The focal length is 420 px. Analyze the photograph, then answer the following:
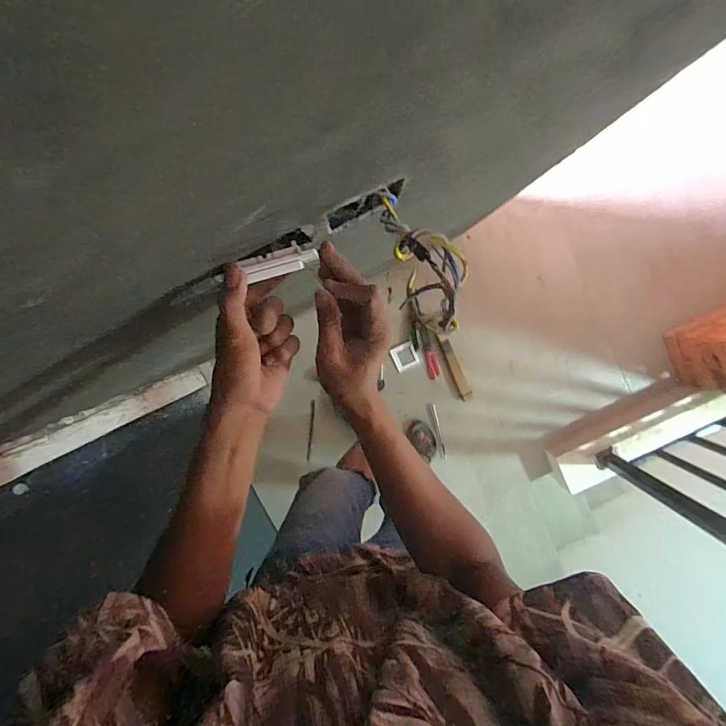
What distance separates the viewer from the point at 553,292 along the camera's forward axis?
1427mm

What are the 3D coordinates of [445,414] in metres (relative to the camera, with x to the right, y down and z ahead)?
(0.286, 0.177, 1.447)

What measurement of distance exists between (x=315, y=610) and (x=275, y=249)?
348 mm

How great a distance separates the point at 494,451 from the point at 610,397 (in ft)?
1.426

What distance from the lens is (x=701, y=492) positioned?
1.040 meters

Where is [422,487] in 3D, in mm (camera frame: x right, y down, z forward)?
(63, 131, 444)

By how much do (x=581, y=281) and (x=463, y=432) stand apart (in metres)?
0.640

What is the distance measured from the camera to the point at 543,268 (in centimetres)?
141.4

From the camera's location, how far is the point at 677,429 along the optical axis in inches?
51.85

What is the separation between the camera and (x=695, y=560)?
1.274m

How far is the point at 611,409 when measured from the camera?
56.13 inches

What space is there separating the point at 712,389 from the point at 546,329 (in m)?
0.501

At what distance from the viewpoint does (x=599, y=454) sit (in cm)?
133.4

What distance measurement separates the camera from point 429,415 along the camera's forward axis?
1.447 m

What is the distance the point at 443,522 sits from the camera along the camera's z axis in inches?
17.37

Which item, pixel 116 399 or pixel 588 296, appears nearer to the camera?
pixel 116 399

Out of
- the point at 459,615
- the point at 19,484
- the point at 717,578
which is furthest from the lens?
the point at 717,578

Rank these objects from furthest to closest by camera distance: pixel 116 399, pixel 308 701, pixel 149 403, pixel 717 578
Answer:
pixel 717 578 → pixel 149 403 → pixel 116 399 → pixel 308 701

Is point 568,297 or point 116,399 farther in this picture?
point 568,297

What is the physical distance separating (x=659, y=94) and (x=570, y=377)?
1774 millimetres

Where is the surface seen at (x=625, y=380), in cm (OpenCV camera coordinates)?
(89.4, 5.8, 142.9)

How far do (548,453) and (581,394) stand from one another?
235 millimetres

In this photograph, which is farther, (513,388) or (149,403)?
(513,388)
